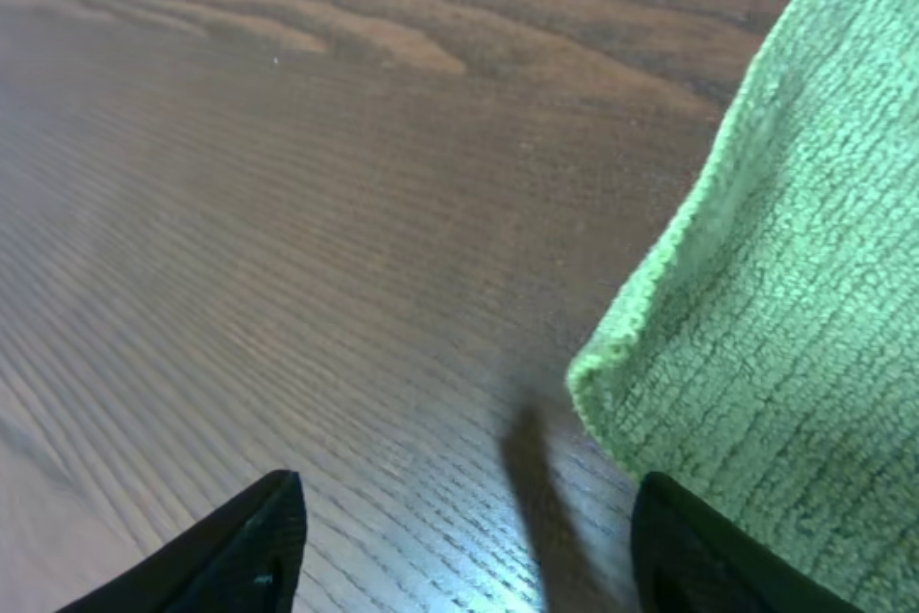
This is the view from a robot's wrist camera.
> Give me the in-plane correction for aiming the gripper at the cloth at (787, 368).
right: 6.5 cm; up: 1.4 cm
> How far ahead of the fingertips, in the direction they point, is the cloth at (787, 368)?
about 2.2 cm
